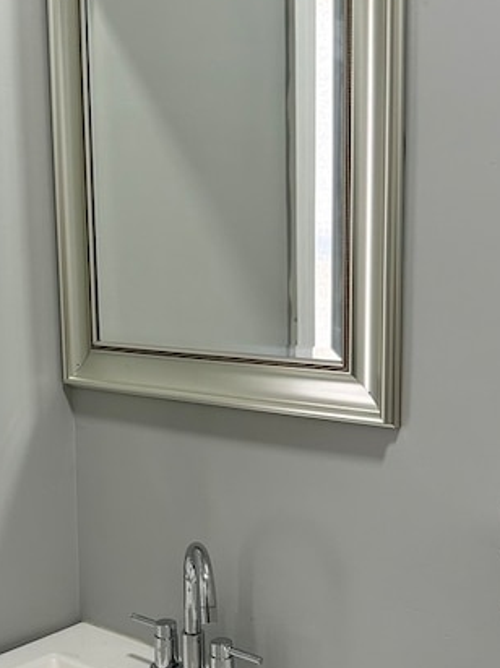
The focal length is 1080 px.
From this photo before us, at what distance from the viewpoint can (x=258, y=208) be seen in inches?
51.0

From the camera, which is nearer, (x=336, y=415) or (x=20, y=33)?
(x=336, y=415)

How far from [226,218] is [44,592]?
60cm

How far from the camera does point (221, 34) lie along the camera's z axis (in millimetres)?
1310

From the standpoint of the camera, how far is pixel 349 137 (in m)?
1.19

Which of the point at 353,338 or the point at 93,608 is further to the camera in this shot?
the point at 93,608

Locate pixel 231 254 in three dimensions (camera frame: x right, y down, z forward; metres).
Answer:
(-0.02, -0.10, 1.33)

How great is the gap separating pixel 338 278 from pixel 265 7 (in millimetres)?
325

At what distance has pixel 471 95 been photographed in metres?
1.11

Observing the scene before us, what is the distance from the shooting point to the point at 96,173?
146 cm

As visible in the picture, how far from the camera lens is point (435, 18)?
3.68 ft

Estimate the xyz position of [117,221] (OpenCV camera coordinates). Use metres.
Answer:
(-0.18, -0.15, 1.44)

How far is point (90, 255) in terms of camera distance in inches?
58.2

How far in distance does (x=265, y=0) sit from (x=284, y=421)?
0.49 meters

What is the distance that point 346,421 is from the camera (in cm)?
122

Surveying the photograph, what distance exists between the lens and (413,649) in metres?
1.20

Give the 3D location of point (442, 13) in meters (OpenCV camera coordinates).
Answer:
(0.19, -0.32, 1.12)

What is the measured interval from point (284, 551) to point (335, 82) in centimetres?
55

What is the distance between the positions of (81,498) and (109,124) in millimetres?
525

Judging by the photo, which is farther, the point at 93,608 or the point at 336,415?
the point at 93,608

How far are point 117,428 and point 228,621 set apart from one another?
0.99ft
